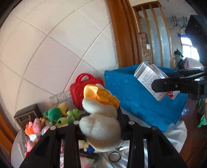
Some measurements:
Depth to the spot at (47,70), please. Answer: 546 mm
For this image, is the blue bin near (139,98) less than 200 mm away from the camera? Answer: no
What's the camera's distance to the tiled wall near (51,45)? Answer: 508 mm
